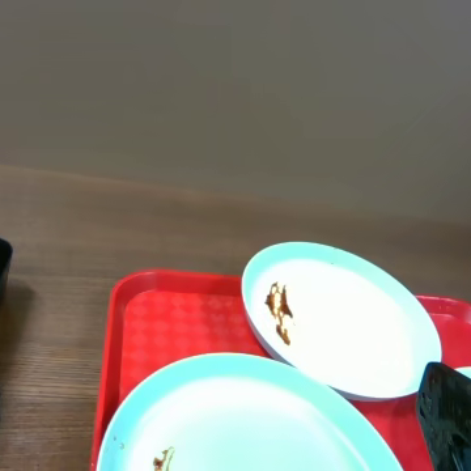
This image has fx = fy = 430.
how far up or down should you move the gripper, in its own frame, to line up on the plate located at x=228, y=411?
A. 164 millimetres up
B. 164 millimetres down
B
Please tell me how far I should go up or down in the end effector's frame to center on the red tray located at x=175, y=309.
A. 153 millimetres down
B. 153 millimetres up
A
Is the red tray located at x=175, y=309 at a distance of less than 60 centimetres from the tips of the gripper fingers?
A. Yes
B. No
A
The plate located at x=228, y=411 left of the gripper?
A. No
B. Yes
A
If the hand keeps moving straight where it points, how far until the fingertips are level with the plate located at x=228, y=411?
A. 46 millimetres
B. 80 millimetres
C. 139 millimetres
C
